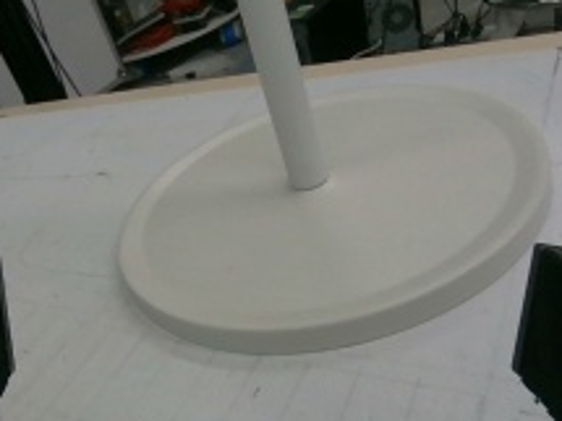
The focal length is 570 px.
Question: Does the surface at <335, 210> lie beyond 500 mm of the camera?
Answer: Nope

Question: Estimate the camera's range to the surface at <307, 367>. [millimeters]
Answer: 205 mm

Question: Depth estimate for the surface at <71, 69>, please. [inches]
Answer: 95.1 in

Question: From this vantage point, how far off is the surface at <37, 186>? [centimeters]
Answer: 42.0 cm

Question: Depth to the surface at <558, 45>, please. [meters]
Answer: 0.371 m

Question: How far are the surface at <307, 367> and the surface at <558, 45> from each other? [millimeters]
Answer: 274 mm

